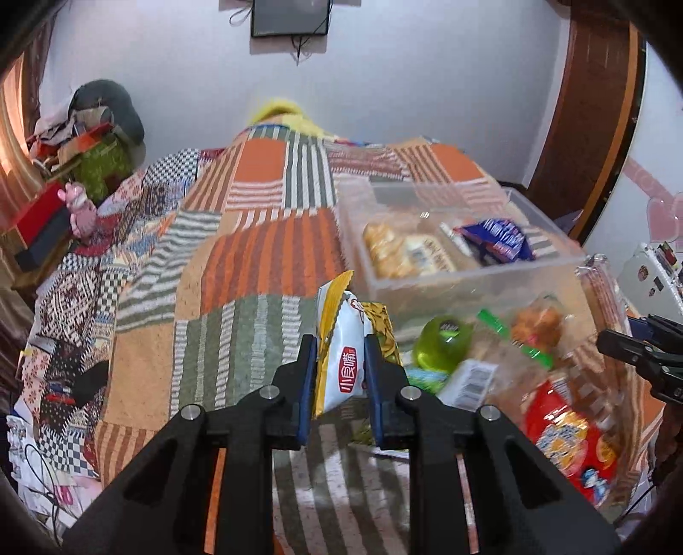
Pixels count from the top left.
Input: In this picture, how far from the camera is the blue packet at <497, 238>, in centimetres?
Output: 25.5 cm
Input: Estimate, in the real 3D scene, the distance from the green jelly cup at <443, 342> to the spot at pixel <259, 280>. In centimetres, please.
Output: 18.3 cm
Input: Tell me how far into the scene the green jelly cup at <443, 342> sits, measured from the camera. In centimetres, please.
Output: 17.6 cm
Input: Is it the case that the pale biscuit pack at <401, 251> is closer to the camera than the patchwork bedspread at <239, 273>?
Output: yes
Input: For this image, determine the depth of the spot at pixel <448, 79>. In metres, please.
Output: 1.229 m
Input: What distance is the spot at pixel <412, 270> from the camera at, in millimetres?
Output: 197 mm
